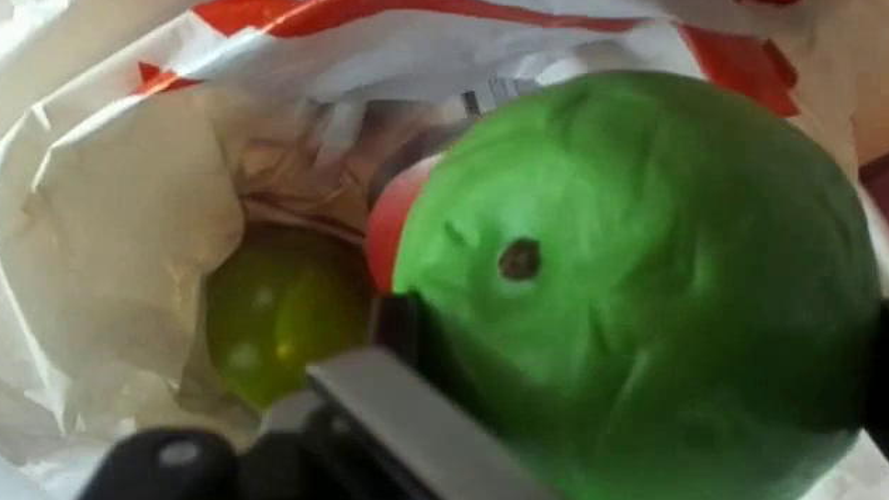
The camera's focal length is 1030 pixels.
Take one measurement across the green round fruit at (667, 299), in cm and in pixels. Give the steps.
True size ≈ 7.1 cm
Opposite edges: (475, 125), (839, 456)
Size in pixels = sqrt((839 - 475)^2 + (456 - 125)^2) = 492 px
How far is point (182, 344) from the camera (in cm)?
36.3
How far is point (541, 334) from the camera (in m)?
0.136
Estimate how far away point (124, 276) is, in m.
0.337
